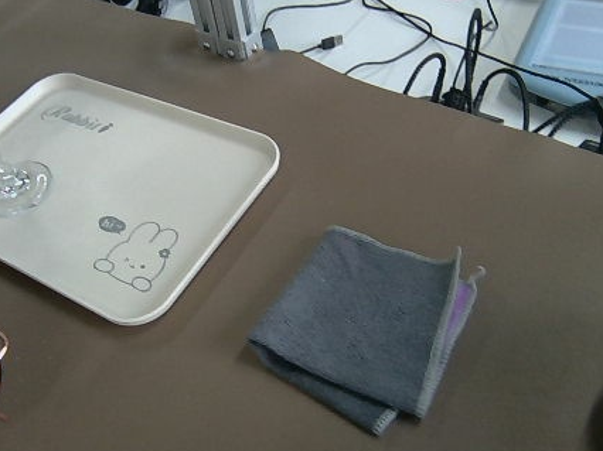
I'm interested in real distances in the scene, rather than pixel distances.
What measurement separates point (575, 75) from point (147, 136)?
458mm

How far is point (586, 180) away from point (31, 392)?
0.46 metres

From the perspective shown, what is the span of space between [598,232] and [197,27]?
0.43 m

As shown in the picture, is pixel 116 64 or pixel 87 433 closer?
pixel 87 433

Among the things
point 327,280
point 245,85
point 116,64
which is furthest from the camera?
point 116,64

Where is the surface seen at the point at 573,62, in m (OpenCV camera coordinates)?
(0.296, -0.177, 0.747)

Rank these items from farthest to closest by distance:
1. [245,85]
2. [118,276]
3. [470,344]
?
1. [245,85]
2. [118,276]
3. [470,344]

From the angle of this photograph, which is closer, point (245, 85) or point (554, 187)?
point (554, 187)

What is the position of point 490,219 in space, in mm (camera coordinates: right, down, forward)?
(146, -4, 523)

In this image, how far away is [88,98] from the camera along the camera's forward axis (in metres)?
0.68

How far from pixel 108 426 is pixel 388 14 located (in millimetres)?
677

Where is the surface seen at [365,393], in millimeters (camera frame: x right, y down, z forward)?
(41, 109, 425)

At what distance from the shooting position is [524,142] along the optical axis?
0.57 m

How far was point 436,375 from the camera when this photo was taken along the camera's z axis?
0.43m

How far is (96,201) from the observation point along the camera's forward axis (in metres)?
0.58

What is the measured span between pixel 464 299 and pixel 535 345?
54mm

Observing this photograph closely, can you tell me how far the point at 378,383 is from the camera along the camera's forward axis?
43.0 cm

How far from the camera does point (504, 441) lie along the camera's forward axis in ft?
1.34

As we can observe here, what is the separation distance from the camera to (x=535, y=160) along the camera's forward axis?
559 millimetres

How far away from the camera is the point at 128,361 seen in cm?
47.0

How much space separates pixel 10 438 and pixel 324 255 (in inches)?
10.28

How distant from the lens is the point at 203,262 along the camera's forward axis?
0.51m

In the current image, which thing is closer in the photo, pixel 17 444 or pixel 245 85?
pixel 17 444
